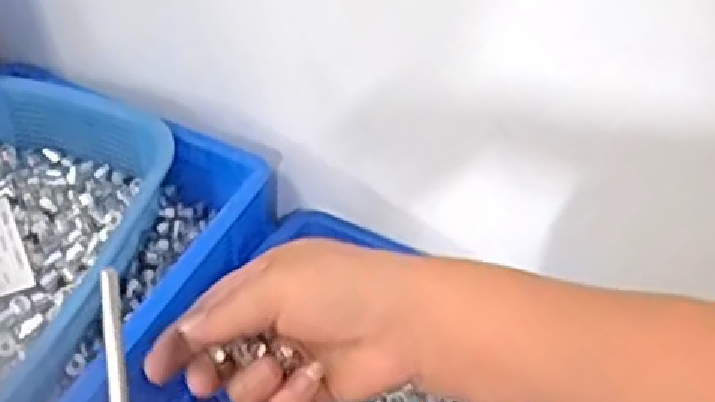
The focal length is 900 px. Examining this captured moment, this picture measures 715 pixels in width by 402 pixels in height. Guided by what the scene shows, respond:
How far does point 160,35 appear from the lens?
2.617 ft

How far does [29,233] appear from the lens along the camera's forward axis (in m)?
0.778

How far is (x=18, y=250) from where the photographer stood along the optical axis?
0.748m

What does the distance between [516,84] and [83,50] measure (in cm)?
41.0

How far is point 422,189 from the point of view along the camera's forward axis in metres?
0.820

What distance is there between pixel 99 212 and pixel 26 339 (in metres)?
0.154

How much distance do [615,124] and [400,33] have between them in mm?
194

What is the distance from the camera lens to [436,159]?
802mm

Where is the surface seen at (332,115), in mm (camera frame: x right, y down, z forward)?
(-22, -75, 798)

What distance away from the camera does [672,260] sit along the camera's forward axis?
807 mm

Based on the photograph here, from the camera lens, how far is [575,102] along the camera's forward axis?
29.61 inches

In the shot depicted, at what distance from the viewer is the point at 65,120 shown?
2.784 feet

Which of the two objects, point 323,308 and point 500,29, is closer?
point 323,308

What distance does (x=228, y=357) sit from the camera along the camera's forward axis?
451mm

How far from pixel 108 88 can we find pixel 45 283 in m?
0.220

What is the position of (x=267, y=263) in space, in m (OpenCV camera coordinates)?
(-0.043, 0.030, 0.424)

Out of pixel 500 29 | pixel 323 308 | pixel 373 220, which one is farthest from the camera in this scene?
pixel 373 220

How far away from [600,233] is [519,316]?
441 millimetres

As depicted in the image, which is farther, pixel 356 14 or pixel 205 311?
pixel 356 14

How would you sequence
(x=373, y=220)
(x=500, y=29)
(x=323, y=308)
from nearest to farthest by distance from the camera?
(x=323, y=308)
(x=500, y=29)
(x=373, y=220)

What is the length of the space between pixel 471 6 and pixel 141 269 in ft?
1.211

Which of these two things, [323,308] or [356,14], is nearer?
[323,308]

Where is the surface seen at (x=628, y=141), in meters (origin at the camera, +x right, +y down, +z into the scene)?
(0.225, -0.049, 0.750)
